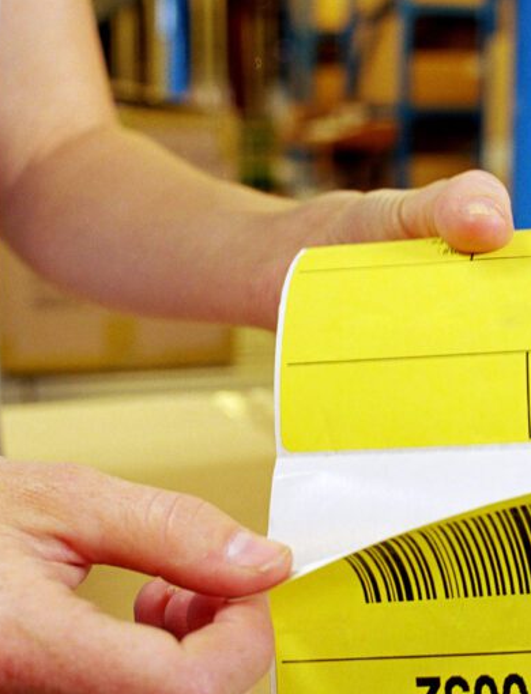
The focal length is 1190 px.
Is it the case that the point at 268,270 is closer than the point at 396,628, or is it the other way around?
the point at 396,628

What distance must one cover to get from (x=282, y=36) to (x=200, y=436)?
12108mm

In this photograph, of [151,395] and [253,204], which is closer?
[253,204]

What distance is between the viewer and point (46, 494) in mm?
360

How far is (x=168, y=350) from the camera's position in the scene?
76.6 inches

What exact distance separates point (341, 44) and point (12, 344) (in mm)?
6359

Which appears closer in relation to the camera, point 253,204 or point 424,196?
point 424,196

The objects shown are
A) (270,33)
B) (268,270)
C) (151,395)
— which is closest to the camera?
(268,270)

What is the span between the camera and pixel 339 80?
779cm

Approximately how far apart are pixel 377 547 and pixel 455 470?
2.0 inches

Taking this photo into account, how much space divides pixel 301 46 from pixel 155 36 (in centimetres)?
630

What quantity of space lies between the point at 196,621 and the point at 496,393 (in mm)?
125

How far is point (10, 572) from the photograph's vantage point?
12.9 inches

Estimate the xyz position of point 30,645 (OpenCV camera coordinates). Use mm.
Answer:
(-64, 81, 316)

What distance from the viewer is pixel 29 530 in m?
0.35

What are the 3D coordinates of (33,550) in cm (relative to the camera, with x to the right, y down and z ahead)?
(-7, 6, 34)

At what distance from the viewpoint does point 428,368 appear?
406mm

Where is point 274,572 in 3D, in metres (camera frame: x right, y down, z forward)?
(0.00, 0.07, 0.35)

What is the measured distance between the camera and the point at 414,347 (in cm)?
41

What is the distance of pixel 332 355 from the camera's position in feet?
1.36

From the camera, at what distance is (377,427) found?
399 millimetres

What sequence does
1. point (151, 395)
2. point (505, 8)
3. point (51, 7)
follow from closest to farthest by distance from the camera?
point (51, 7)
point (151, 395)
point (505, 8)

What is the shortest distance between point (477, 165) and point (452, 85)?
0.56 metres
